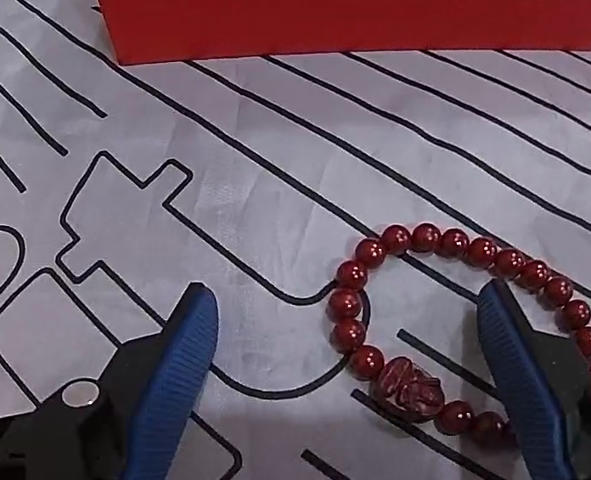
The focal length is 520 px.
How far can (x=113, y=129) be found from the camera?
164 millimetres

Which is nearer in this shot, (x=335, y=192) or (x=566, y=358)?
(x=566, y=358)

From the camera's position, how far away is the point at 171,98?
16.9 cm

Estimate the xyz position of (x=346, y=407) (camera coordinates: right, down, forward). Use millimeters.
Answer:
(11, 39, 118)

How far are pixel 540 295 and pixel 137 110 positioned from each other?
13.8 centimetres

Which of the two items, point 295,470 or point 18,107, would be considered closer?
point 295,470

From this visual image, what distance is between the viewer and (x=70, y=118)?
6.61 inches

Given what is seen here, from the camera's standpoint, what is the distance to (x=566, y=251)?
131mm

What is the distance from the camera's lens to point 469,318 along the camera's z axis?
0.412ft

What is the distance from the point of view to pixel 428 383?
0.113 metres

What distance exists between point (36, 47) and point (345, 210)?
0.150 metres

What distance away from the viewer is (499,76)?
0.166 metres

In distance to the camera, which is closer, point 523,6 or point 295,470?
point 295,470

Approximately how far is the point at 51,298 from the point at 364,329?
0.278ft

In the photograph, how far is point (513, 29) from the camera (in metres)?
0.165

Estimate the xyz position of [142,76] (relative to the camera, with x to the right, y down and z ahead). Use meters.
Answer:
(-0.056, -0.057, 0.176)

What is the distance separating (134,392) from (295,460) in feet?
0.148

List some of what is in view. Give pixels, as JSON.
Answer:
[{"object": "dark red bead bracelet", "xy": [413, 324]}]
